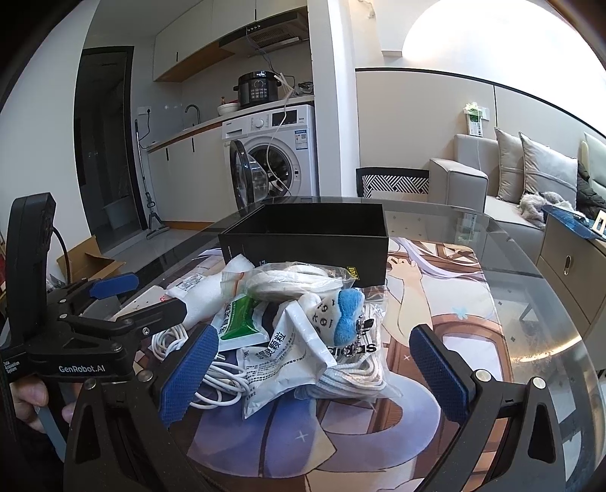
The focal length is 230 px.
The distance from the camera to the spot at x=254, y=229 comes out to 31 centimetres.
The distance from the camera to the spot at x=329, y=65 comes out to 88 centimetres.
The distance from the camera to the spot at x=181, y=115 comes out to 189 centimetres.
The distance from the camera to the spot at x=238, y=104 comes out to 124 centimetres.
